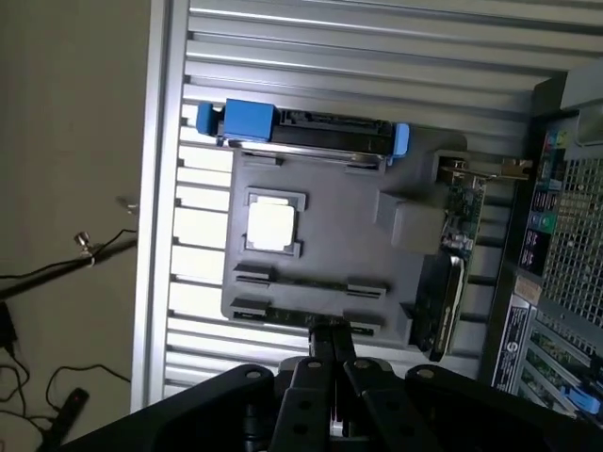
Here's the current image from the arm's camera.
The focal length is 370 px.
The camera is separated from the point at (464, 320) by 37 centimeters.
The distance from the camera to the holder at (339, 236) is 36 centimeters.
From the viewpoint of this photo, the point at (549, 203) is 31 centimeters away.
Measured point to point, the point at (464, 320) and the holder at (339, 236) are 15 centimeters apart.
